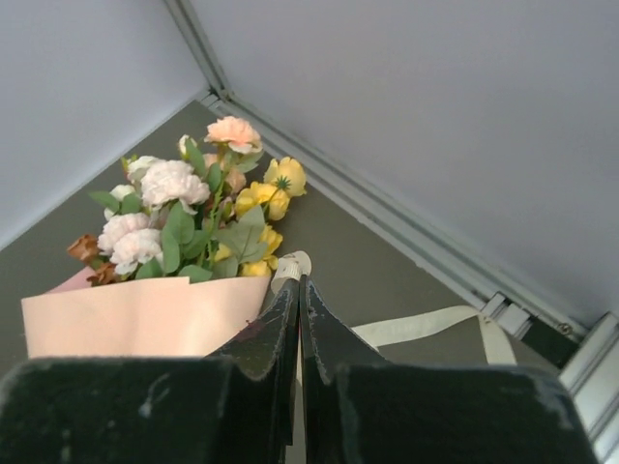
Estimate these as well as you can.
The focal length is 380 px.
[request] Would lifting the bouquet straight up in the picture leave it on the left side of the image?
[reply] yes
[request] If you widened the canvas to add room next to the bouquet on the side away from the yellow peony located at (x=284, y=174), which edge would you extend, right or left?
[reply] left
